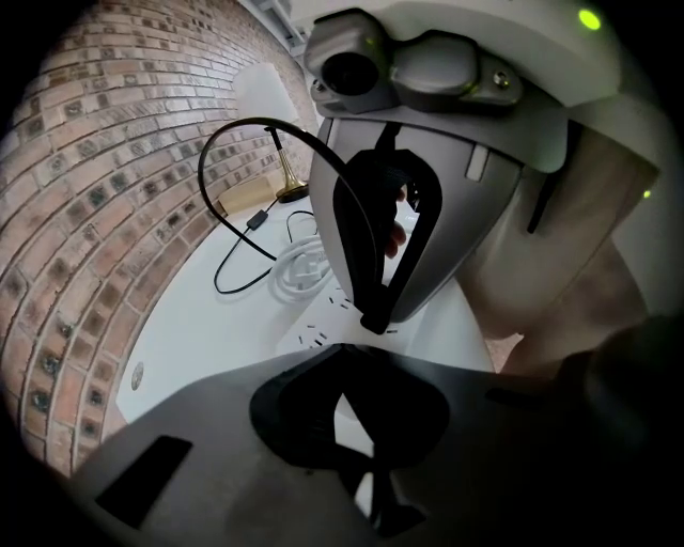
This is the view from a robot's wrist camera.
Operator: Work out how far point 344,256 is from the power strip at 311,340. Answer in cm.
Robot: 7.2
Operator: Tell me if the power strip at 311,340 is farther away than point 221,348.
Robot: No.
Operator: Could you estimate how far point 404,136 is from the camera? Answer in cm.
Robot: 6.3
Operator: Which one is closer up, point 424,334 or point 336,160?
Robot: point 336,160
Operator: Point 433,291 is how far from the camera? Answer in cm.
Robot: 8.6
